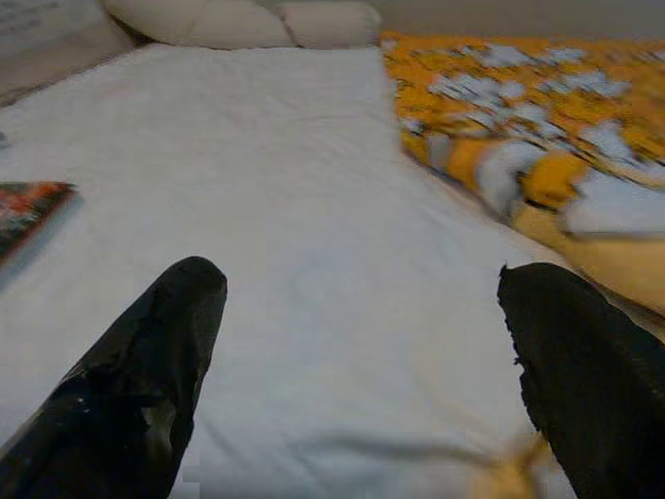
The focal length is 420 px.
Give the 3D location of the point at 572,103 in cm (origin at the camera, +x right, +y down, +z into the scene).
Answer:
(43.3, -25.7, 76.0)

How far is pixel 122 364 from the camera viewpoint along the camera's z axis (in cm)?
6.2

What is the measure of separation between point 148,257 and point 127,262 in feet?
0.064

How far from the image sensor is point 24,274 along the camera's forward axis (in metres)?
0.399

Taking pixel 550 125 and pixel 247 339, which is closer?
pixel 247 339

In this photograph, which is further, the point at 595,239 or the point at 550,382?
the point at 595,239

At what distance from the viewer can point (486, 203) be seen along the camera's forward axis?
0.499m

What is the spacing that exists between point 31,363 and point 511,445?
0.355 meters

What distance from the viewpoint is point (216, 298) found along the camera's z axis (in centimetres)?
9.7

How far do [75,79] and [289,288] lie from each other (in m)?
0.833

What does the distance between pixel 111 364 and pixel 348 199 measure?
1.500ft

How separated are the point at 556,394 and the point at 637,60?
1.242 m

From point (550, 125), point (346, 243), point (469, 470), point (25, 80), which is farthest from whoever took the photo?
point (25, 80)

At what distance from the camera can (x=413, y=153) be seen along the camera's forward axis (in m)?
0.608

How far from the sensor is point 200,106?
2.523 ft

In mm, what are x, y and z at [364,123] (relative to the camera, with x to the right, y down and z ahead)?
(52, -204, 703)

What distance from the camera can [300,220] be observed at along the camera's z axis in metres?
0.474

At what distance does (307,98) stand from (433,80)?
269mm

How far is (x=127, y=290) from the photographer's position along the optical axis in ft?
1.263

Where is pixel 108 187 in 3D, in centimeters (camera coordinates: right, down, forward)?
(-28.3, -7.3, 53.0)

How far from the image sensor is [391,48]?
1085 millimetres

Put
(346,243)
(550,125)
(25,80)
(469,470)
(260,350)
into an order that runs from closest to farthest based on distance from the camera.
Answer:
(469,470)
(260,350)
(346,243)
(550,125)
(25,80)

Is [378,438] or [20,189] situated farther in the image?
[20,189]
